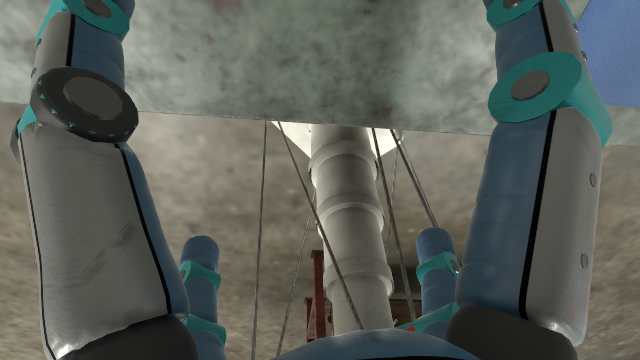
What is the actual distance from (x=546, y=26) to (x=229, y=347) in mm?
2972

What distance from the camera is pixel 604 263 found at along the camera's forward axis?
2.089 meters

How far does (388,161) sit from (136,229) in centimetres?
150.7

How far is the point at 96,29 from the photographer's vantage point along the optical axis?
0.070 m

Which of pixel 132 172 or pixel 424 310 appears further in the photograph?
pixel 424 310

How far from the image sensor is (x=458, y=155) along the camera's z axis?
4.961ft

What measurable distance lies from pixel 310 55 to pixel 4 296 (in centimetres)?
266.3

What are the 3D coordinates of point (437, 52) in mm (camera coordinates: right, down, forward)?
(121, -132, 368)

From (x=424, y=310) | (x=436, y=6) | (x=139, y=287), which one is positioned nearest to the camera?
(x=139, y=287)

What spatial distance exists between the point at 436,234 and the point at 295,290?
2126 millimetres

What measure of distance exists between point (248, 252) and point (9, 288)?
56.28 inches

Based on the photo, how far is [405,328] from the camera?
41.7 cm

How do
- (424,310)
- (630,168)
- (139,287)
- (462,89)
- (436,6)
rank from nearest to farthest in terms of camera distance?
(139,287)
(424,310)
(436,6)
(462,89)
(630,168)

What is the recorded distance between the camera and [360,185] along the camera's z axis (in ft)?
2.458

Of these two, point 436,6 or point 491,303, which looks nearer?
point 491,303

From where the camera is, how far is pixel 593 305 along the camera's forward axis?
242.0 centimetres

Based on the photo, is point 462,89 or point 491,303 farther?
point 462,89

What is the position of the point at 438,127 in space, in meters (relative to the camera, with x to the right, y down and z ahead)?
(0.143, -0.063, 0.430)

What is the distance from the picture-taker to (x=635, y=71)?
0.389 metres

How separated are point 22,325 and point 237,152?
6.944ft

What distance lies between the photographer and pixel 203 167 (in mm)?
1507

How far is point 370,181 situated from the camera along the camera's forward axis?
2.574ft

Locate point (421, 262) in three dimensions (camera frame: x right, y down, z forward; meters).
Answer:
(0.042, 0.034, 0.149)
